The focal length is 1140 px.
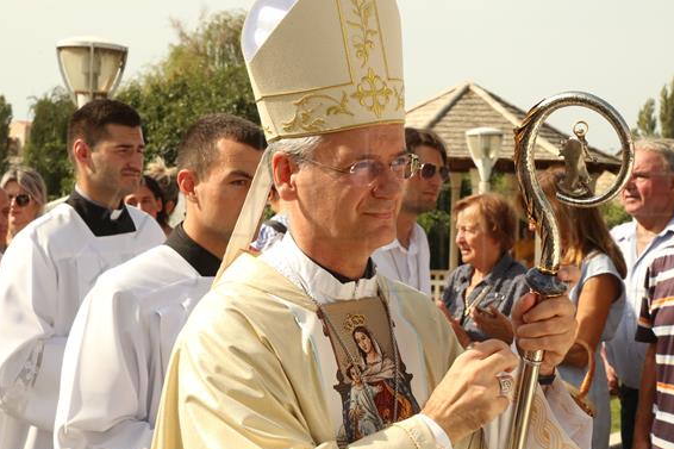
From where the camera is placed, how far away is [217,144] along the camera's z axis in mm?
3873

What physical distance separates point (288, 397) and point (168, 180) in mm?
5197

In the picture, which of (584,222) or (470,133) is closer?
(584,222)

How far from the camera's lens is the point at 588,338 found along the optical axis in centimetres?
475

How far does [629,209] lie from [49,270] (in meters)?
2.82

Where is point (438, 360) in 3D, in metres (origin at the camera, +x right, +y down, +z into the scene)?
(0.25, 0.34, 2.86)

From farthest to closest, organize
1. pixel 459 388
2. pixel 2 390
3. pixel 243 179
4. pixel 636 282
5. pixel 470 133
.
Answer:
pixel 470 133
pixel 636 282
pixel 2 390
pixel 243 179
pixel 459 388

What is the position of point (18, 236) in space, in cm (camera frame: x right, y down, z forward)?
(-138, 5, 500)

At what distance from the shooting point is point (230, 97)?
3111cm

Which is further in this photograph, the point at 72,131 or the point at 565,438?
the point at 72,131

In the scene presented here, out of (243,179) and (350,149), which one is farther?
(243,179)

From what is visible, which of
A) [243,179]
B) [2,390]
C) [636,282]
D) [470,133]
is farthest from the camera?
[470,133]

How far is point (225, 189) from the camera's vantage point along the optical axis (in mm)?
3818

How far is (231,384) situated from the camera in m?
2.37

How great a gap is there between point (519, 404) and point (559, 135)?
14419 millimetres

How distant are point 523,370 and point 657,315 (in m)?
2.45

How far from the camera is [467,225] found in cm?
510

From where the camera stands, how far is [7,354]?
4.54m

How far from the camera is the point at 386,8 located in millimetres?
2852

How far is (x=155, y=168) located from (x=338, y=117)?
5181mm

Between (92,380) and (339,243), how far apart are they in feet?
3.83

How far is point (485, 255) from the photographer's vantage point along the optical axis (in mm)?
5095

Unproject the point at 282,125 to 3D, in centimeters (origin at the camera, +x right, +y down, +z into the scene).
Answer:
(-13, -24, 276)
